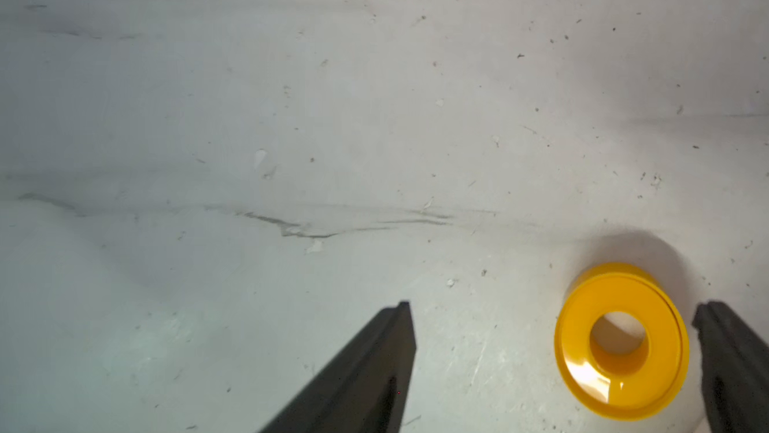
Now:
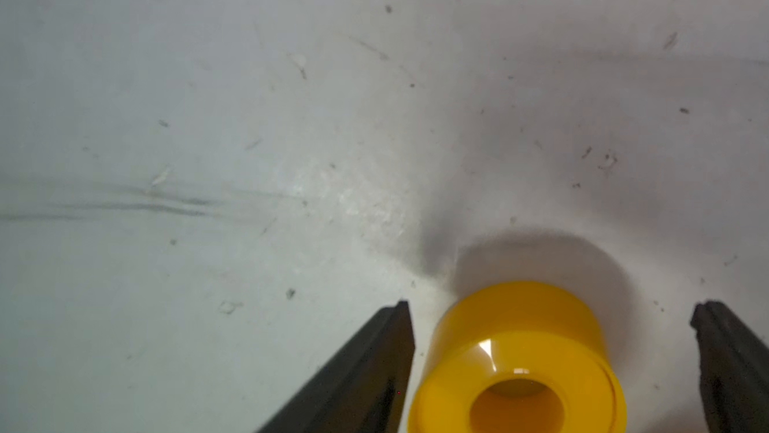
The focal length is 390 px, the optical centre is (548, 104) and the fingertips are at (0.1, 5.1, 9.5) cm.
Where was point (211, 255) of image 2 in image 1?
[446, 248]
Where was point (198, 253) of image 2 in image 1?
[440, 247]
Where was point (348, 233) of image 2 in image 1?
[515, 232]
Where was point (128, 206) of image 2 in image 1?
[412, 221]
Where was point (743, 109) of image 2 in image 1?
[731, 143]
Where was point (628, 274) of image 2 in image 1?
[681, 256]
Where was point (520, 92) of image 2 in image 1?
[602, 144]
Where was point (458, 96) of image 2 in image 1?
[571, 149]
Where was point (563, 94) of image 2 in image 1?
[625, 143]
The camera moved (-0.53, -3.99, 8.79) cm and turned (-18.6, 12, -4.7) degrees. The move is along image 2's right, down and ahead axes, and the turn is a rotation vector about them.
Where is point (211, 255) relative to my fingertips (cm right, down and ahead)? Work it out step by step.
Match in image 1: (446, 248)
Lens distortion: small
With the camera's turn undone = (446, 248) rotated by (18.6, -12, 4.7) degrees = (355, 109)
Parallax in y = 109 - 255 = -146 px
Pixels from centre = 109 - 104 = 5 px
Depth = (focal length * move down - pixels from centre * move ahead) / parallax = (390 * (-3.99) - 5 * 8.79) / (-146) = (-1556.1 - 43.95) / (-146) = -1600.05 / (-146) = 11.0 cm
Right of the camera: about -9.5 cm
Down from the camera: about 4.0 cm
From the fingertips = (right, down, depth) - fingertips = (-9.5, 4.0, 11.0) - (0.1, 5.1, 9.5) = (-9.6, -1.1, 1.5) cm
Between the fingers? no
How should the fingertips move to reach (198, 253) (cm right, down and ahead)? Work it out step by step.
Match in image 1: (440, 247)
Lens distortion: small
With the camera's turn undone = (440, 247) rotated by (18.6, -12, 4.7) degrees = (348, 108)
Parallax in x = 348 - 198 = 150 px
Pixels from centre = 348 - 548 = -200 px
Depth = (focal length * move right - pixels from centre * move ahead) / parallax = (390 * (-0.53) - (-200) * 8.79) / 150 = (-206.7 - (-1758)) / 150 = 1551.3 / 150 = 10.3 cm
Right of the camera: about -9.3 cm
Down from the camera: about 3.7 cm
From the fingertips = (right, down, depth) - fingertips = (-9.3, 3.7, 10.3) - (0.1, 5.1, 9.5) = (-9.4, -1.4, 0.8) cm
Between the fingers? no
